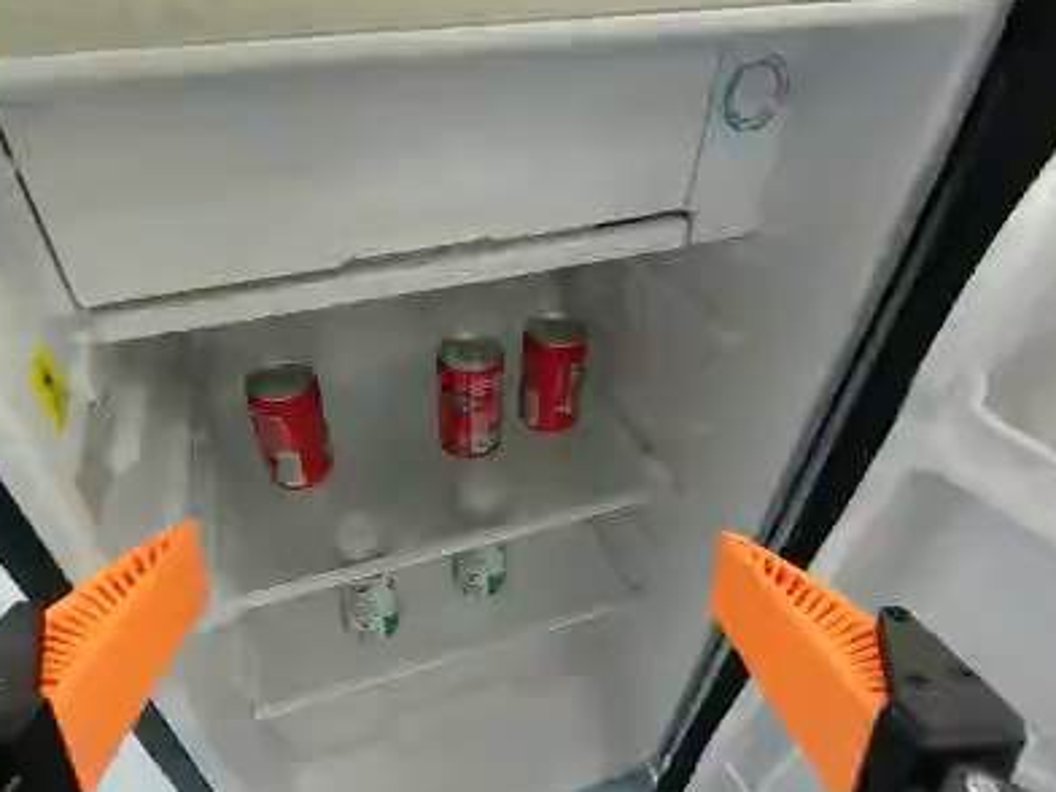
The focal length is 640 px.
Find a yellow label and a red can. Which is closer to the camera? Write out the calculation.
Yellow label: pixel (49, 386), depth ≈ 27.5 cm
Red can: pixel (284, 394), depth ≈ 49.7 cm
Comparison: 27.5 < 49.7
Answer: yellow label
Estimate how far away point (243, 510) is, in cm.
54.7
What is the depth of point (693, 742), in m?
0.638
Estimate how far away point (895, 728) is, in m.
0.109
